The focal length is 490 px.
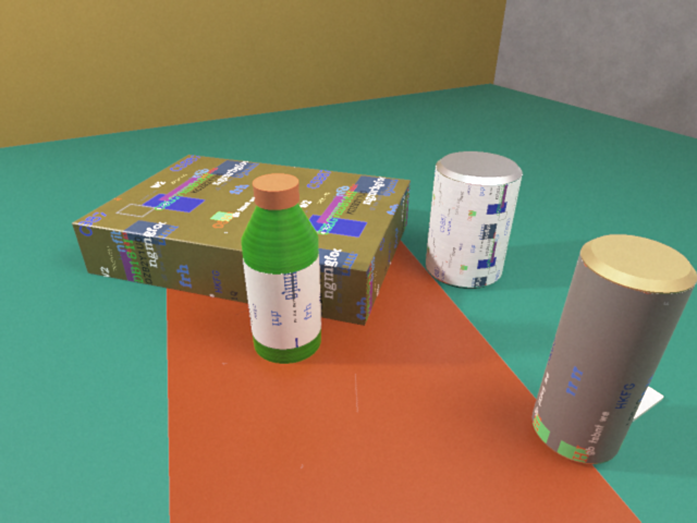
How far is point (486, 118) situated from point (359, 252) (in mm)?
673

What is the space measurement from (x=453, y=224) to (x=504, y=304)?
0.086m

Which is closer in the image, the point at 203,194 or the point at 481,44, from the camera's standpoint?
the point at 203,194

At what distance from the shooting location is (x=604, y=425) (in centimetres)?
27.4

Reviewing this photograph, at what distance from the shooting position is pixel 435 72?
3.730 ft

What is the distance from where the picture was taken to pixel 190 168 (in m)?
0.563

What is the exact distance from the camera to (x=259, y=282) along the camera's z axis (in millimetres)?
334

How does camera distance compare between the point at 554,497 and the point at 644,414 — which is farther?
the point at 644,414

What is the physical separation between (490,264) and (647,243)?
185 millimetres

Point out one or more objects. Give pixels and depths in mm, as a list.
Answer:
- can (609,343): 248 mm
- box (212,214): 461 mm
- bottle (282,272): 326 mm

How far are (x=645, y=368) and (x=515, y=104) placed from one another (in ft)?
3.019

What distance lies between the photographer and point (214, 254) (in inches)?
16.32

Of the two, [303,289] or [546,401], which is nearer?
[546,401]

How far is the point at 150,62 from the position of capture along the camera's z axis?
838 millimetres

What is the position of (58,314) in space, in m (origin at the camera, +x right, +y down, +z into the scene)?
(-0.250, 0.045, 0.419)

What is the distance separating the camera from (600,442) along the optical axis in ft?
0.925

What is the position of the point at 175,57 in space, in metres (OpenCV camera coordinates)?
(-0.302, -0.358, 0.853)

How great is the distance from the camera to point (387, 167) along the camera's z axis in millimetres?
725
